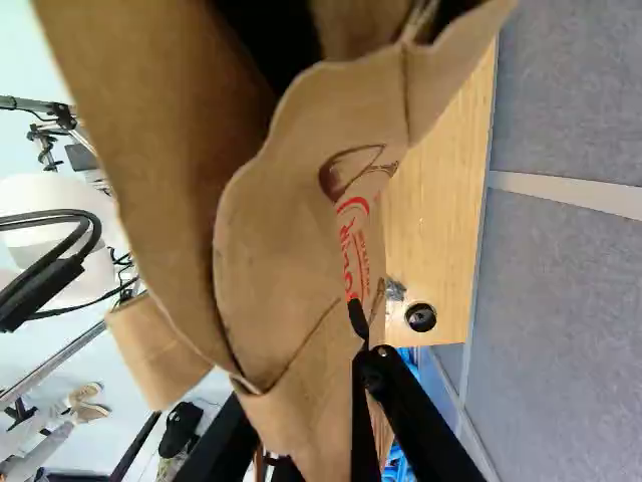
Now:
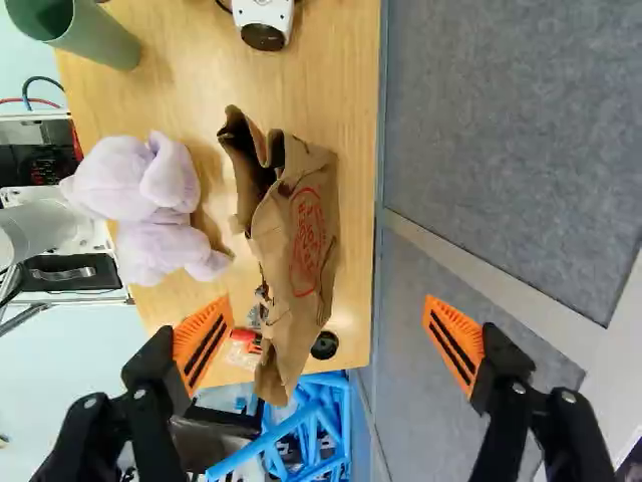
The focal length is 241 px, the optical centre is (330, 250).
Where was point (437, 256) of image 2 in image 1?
[590, 203]
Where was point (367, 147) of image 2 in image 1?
[482, 105]
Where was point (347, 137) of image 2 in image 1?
[462, 96]
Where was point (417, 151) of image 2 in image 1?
[556, 97]
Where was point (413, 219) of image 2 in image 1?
[547, 171]
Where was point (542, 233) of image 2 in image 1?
out of view
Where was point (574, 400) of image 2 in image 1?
on the gripper
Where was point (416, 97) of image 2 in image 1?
[553, 43]
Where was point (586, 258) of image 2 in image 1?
out of view
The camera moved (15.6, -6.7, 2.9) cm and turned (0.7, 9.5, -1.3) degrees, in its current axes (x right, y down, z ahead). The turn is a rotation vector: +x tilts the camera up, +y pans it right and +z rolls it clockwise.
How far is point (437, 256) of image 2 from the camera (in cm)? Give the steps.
In image 1: (590, 203)
Lens distortion: too large to triangulate
Depth ≈ 37.6 cm
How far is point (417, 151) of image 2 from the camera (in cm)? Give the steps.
In image 1: (556, 97)
Lens distortion: too large to triangulate
Depth ≈ 40.4 cm
